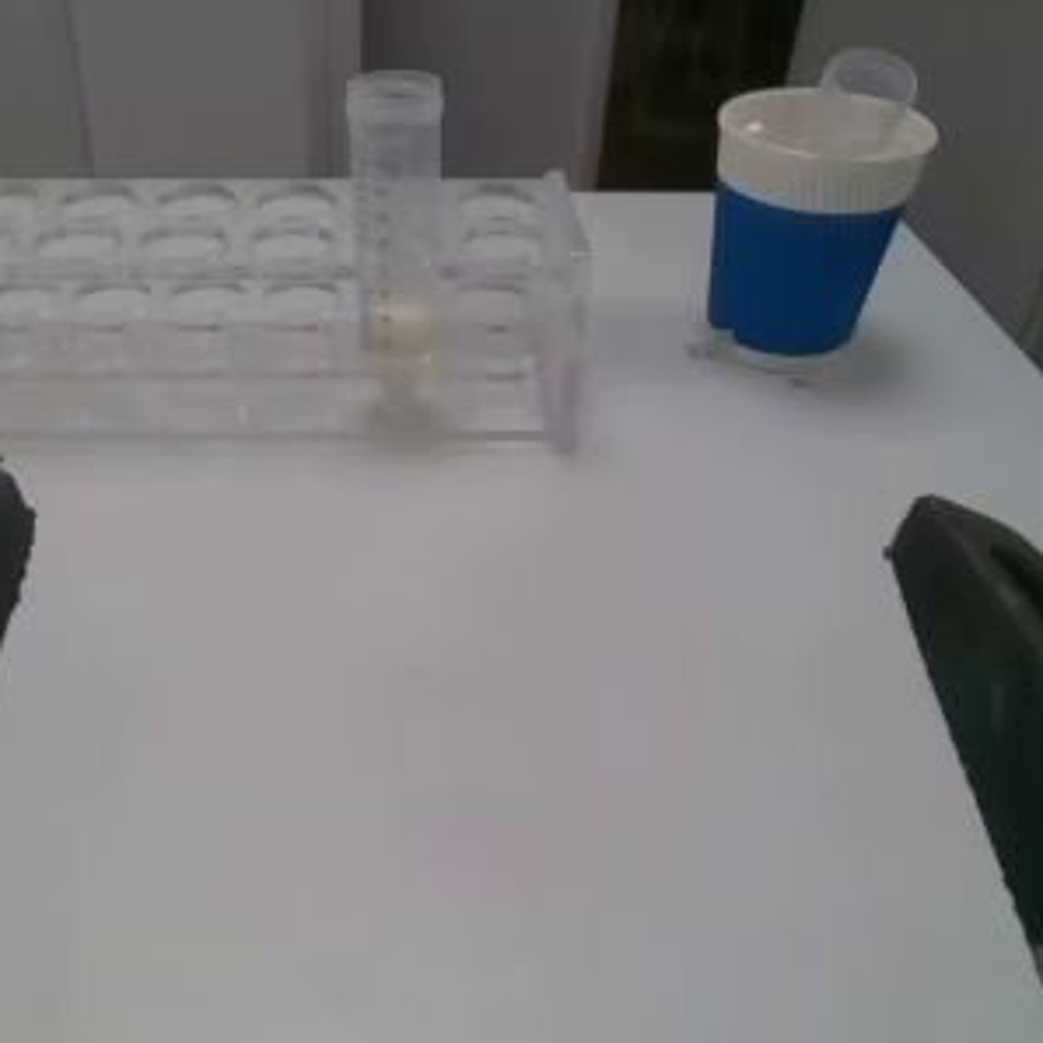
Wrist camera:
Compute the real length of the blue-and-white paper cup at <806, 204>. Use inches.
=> 3.9 in.
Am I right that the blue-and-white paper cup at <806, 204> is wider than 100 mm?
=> No.
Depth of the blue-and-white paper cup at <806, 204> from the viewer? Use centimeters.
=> 40.7 cm.
